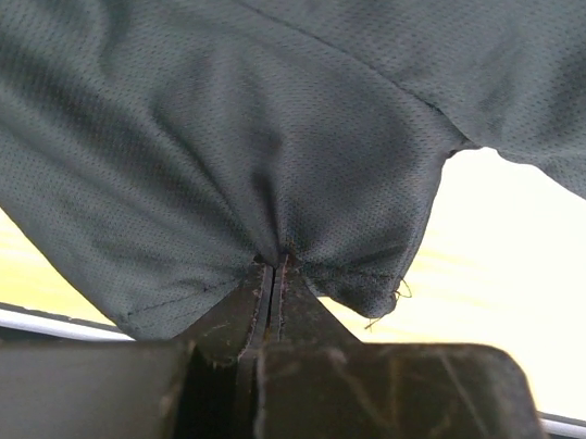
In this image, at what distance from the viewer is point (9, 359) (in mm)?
32

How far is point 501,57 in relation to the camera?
0.362 ft

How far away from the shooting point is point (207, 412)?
0.147ft

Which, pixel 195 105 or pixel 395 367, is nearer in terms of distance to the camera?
pixel 395 367

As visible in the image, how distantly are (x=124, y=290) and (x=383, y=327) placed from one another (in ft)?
0.34

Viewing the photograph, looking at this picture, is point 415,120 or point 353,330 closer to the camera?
point 415,120

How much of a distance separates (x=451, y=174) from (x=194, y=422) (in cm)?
11.5

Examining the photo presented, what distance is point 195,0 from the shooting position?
103mm

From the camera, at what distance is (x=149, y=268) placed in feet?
0.48

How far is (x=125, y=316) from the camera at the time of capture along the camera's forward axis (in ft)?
0.52

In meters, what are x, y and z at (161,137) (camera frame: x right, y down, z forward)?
(-0.039, -0.024, 0.123)

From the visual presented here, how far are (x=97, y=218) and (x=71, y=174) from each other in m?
0.02

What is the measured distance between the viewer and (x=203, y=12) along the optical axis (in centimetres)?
10.5

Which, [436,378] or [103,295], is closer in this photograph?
[436,378]

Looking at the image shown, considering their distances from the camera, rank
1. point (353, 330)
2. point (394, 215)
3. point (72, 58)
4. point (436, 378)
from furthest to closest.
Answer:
point (353, 330), point (394, 215), point (72, 58), point (436, 378)

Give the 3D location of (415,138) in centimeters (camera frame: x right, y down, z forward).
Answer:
(3.5, -2.3, 12.0)

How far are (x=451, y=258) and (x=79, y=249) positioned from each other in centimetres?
13.1

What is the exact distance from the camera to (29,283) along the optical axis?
6.35 inches

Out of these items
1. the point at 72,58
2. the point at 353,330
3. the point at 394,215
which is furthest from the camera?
the point at 353,330

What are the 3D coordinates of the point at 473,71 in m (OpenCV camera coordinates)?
(0.049, -0.040, 0.112)

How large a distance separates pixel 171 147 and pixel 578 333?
7.24 inches

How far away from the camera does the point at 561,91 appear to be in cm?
11.2

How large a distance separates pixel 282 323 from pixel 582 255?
130mm
